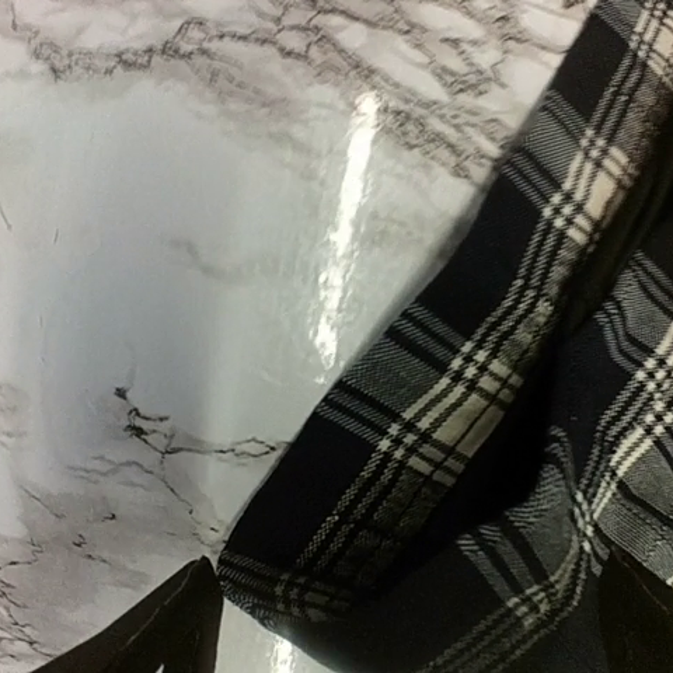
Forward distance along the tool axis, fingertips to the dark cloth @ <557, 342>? 5.6 cm
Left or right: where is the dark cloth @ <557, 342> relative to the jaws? right
